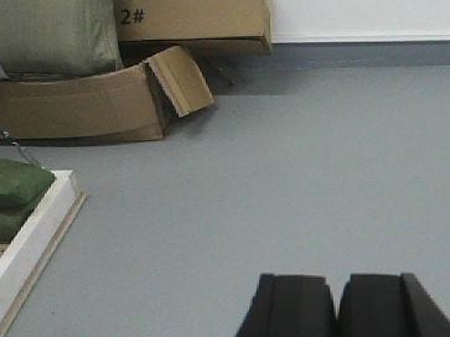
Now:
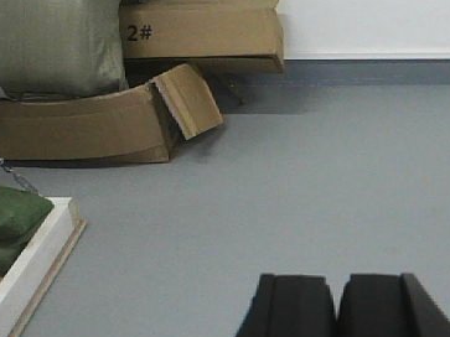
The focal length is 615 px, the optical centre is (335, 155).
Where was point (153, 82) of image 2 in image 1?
[146, 62]
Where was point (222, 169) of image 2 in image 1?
[214, 145]
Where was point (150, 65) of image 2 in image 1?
[143, 47]
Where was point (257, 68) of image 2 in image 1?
[245, 51]
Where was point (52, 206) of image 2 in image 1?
[54, 178]
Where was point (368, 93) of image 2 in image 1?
[353, 74]
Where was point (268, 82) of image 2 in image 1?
[256, 64]
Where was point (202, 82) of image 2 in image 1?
[193, 63]
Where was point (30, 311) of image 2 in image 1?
[37, 273]
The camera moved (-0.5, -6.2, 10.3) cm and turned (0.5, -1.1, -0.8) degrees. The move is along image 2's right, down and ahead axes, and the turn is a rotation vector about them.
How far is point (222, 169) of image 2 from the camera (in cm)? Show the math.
Match in image 1: (214, 145)
Lens distortion: small
Corrected for the turn = (214, 145) rotated by (-0.5, 1.1, 0.8) degrees = (226, 149)
Disparity in y = 149 - 169 = -20 px
Pixels from centre = 149 - 155 = -6 px
Depth = (focal length * move down - pixels from centre * move ahead) / disparity = (615 * (-6.2) - (-6) * 10.3) / (-20) = (-3813 - (-61.8)) / (-20) = -3751.2 / (-20) = 187.6 cm
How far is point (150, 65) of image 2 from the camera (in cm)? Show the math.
Match in image 1: (143, 47)
Lens distortion: small
Corrected for the turn = (143, 47) rotated by (-0.5, 1.1, 0.8) degrees = (158, 51)
Disparity in y = 51 - 65 = -14 px
Pixels from centre = 51 - 155 = -104 px
Depth = (focal length * move down - pixels from centre * move ahead) / disparity = (615 * (-6.2) - (-104) * 10.3) / (-14) = (-3813 - (-1071.2)) / (-14) = -2741.8 / (-14) = 195.8 cm
